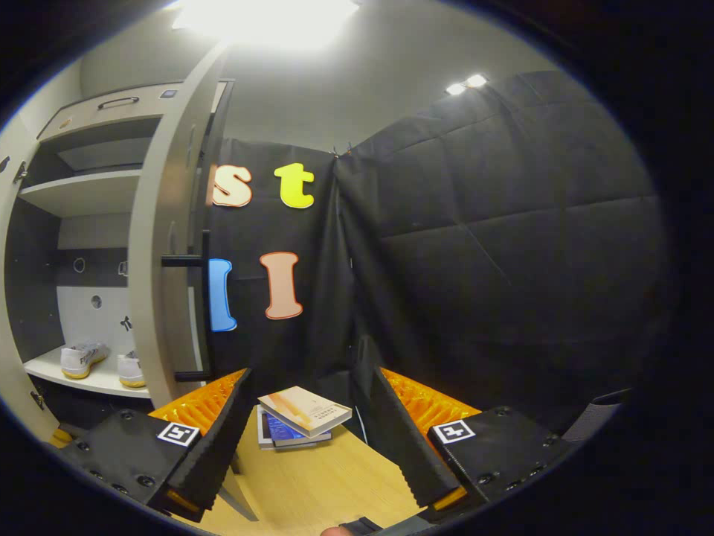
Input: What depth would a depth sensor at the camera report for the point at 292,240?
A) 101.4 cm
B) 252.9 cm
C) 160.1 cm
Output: A
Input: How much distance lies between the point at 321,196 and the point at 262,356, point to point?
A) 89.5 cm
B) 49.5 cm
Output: A
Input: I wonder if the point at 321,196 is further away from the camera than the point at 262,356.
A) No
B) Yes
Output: B
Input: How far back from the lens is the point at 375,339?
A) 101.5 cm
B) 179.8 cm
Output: A
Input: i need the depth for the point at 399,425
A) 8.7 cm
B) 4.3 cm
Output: A
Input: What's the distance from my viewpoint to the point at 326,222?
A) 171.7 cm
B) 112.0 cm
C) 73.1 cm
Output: B
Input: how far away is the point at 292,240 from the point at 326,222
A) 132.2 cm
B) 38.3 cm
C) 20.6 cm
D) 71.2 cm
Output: C
